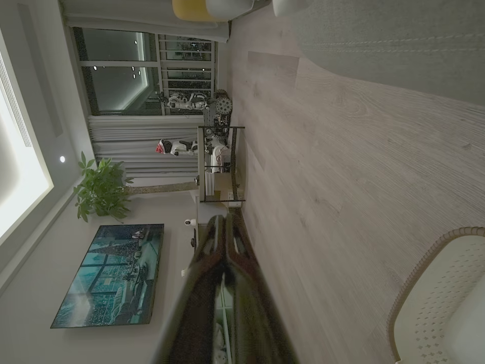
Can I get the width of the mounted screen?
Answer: About 2.5 ft.
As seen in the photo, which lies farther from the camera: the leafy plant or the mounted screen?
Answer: The leafy plant.
